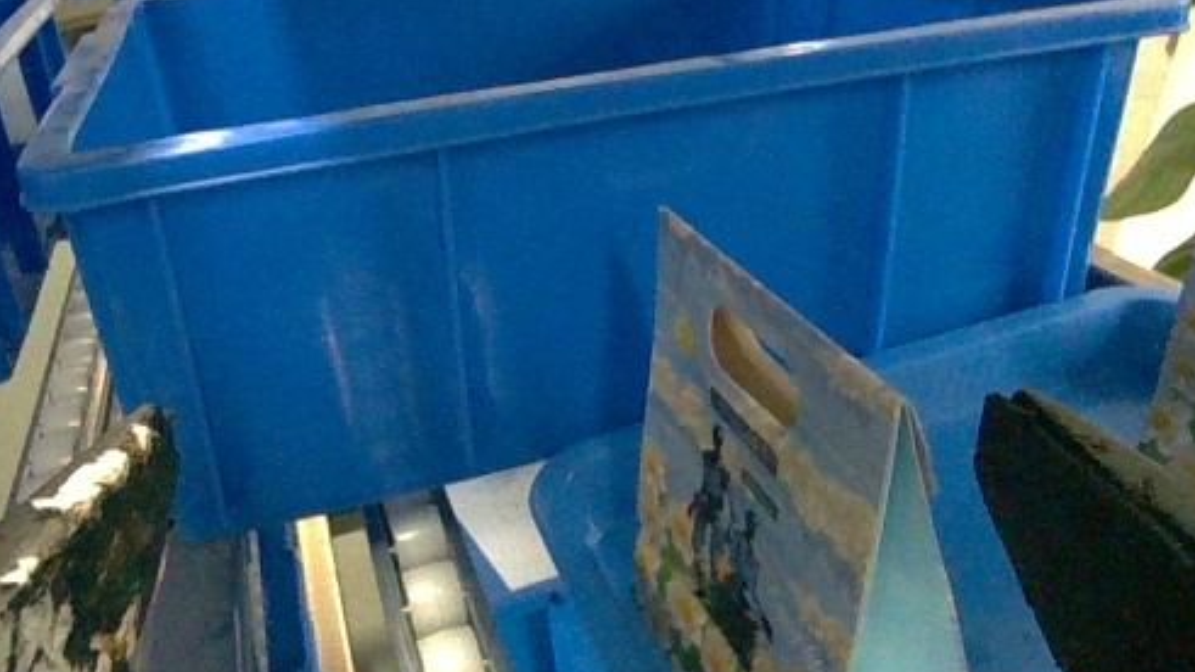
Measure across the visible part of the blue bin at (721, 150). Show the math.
Actual size ≈ 44.3 cm
Endpoints: (89, 287), (1133, 61)
Size in pixels = √((1133 - 89)² + (287 - 61)²) = 1068 px
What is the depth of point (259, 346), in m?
0.35
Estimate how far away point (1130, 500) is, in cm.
8.0
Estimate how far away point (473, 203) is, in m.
0.36
